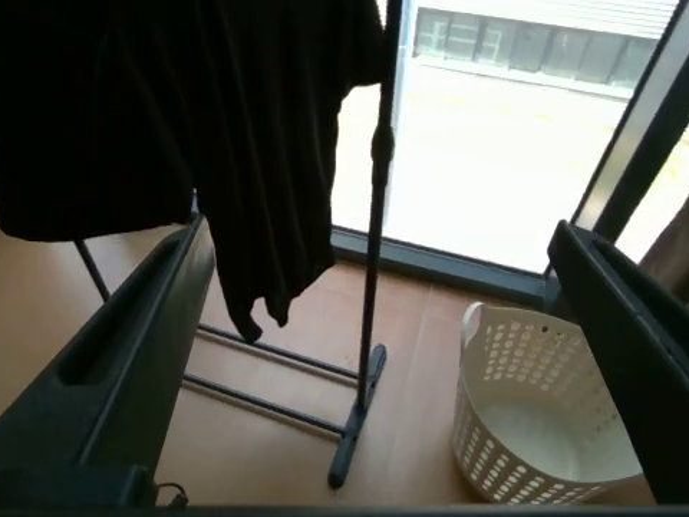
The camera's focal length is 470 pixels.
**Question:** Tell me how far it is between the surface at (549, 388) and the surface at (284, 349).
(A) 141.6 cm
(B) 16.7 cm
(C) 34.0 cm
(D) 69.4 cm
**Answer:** D

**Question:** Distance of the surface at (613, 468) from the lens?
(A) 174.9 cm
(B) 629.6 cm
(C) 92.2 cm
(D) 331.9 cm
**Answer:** C

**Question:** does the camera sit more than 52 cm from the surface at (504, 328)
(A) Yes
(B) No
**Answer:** A

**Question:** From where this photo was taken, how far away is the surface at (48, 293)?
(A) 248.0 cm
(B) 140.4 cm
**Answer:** B

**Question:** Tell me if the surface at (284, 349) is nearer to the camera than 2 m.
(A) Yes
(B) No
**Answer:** A

